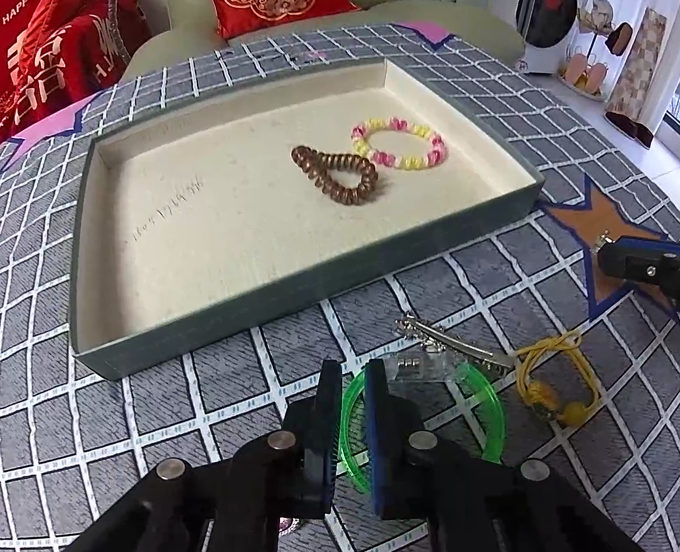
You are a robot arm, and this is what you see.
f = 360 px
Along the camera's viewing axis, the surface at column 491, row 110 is 13 inches out.
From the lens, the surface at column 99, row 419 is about 6 inches away.
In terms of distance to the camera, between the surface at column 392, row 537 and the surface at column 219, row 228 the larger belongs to the surface at column 219, row 228.
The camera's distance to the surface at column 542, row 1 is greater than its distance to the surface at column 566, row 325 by 41 inches.
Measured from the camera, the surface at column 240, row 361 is 7 inches away.
